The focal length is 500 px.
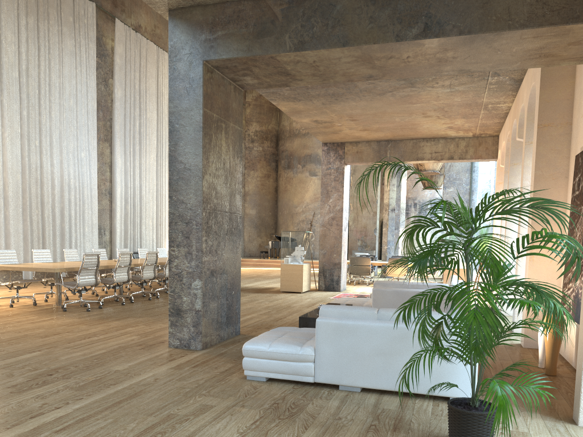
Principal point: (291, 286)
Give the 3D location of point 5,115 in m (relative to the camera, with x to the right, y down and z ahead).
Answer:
(-7.37, -4.40, 12.89)

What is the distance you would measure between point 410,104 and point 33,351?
24.5 feet

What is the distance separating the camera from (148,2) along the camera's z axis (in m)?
5.45

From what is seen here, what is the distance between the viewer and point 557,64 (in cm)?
541

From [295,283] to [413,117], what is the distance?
15.6 feet

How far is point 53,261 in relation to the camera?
48.4 feet

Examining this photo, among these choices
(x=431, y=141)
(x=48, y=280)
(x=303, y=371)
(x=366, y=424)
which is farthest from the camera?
(x=48, y=280)

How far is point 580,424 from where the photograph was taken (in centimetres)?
362

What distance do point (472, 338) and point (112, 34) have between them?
18.2 meters

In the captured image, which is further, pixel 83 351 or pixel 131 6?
pixel 131 6

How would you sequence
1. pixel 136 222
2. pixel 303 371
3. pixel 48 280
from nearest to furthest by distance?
pixel 303 371 < pixel 48 280 < pixel 136 222

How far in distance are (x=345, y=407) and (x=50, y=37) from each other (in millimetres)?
14918

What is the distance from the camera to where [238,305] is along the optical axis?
6.78 meters

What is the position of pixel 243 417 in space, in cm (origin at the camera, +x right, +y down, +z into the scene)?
(-35, 96, 364)

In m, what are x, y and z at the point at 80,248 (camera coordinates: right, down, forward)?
(-6.65, -1.17, 15.77)

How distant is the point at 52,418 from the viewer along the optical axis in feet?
11.6

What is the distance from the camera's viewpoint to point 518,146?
29.6 ft

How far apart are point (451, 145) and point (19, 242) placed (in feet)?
37.7

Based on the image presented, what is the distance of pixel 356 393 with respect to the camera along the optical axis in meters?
4.29

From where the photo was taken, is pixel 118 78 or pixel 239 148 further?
pixel 118 78

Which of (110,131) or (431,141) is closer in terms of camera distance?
(431,141)

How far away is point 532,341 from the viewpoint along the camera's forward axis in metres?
6.35

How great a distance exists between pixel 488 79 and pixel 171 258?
562cm
